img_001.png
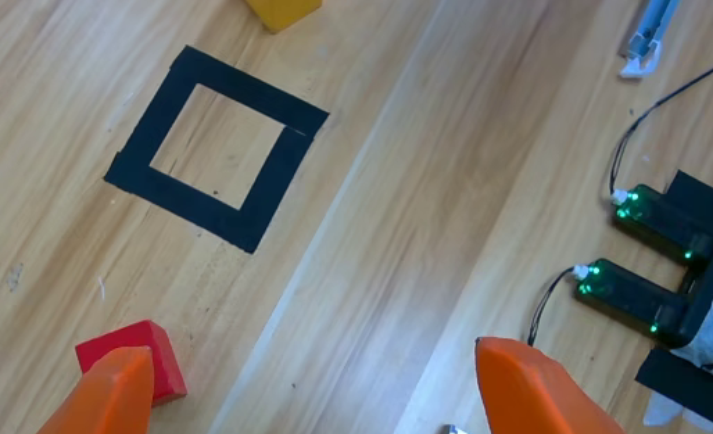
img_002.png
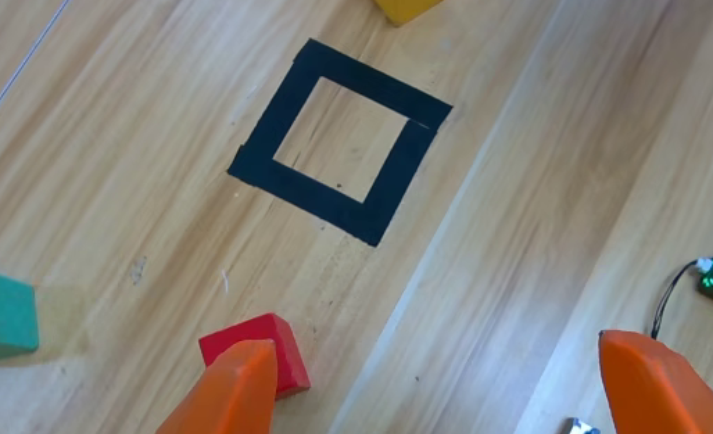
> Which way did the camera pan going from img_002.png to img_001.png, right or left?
right
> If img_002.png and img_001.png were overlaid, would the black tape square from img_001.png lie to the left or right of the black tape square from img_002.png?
left
